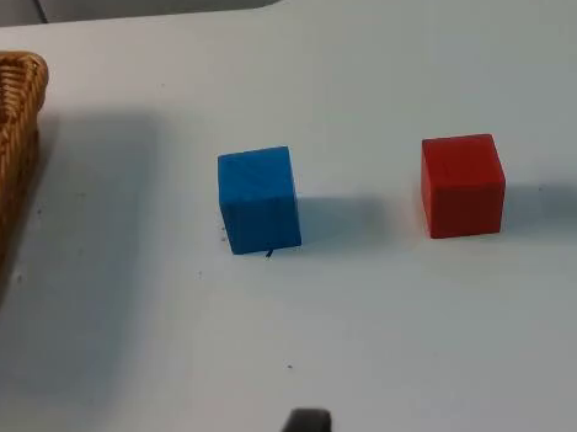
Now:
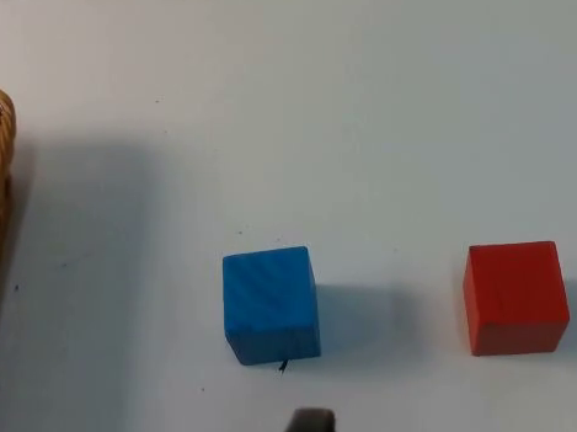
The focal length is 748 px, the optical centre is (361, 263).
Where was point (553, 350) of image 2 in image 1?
[497, 230]
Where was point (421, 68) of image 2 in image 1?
[382, 55]
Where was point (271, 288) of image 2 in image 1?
[258, 174]
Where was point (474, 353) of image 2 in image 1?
[431, 236]
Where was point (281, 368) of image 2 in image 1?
[267, 255]
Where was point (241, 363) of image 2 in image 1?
[233, 252]
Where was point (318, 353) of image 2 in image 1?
[299, 243]
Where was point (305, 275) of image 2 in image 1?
[285, 164]
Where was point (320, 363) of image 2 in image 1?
[300, 251]
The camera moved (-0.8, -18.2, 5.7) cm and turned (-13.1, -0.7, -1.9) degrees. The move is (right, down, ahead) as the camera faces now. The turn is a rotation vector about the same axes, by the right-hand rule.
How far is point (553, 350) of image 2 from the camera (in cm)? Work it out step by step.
In image 1: (497, 230)
Lens distortion: small
Corrected for the turn = (497, 230) rotated by (13.1, 0.7, 1.9) degrees = (516, 58)
Disparity in y = 58 - 350 = -292 px
Pixels from centre = 58 - 263 = -205 px
Depth = (focal length * move down - pixels from centre * move ahead) / disparity = (748 * (-18.2) - (-205) * 5.7) / (-292) = (-13613.6 - (-1168.5)) / (-292) = -12445.1 / (-292) = 42.6 cm
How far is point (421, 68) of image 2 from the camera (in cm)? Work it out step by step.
In image 1: (382, 55)
Lens distortion: small
Corrected for the turn = (382, 55) rotated by (13.1, 0.7, 1.9) degrees = (404, -145)
Disparity in y = -145 - 68 = -213 px
Pixels from centre = -145 - 263 = -408 px
Depth = (focal length * move down - pixels from centre * move ahead) / disparity = (748 * (-18.2) - (-408) * 5.7) / (-213) = (-13613.6 - (-2325.6)) / (-213) = -11288 / (-213) = 53.0 cm
